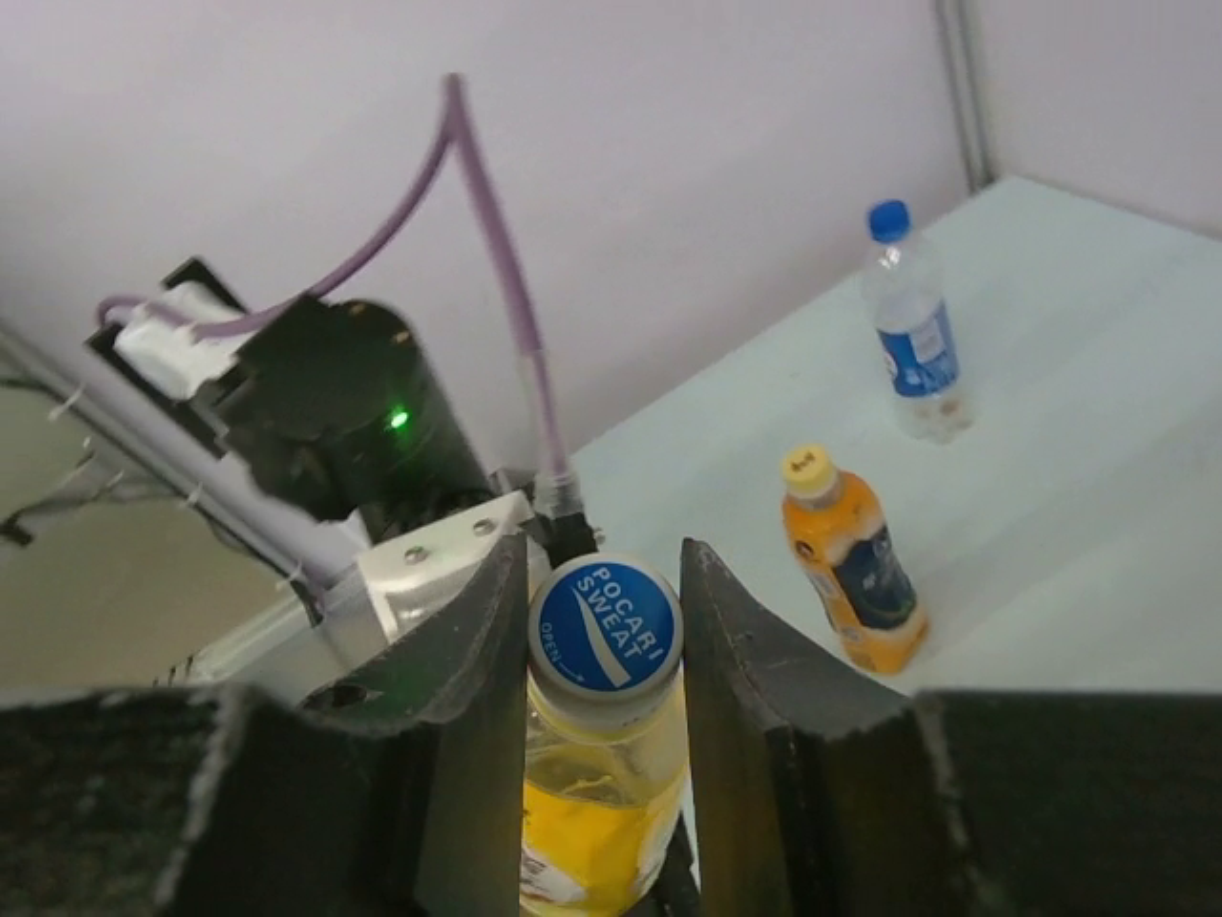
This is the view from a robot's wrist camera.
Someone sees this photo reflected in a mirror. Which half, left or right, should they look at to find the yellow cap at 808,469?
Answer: Left
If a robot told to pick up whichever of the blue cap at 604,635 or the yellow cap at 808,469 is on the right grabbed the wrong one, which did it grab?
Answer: The blue cap
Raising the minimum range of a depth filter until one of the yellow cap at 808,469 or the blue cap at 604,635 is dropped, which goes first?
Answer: The blue cap
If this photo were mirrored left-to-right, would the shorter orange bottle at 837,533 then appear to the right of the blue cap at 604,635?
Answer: No
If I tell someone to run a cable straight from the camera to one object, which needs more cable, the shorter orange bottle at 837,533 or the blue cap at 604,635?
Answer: The shorter orange bottle
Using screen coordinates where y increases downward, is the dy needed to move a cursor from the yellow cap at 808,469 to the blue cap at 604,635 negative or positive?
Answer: Positive
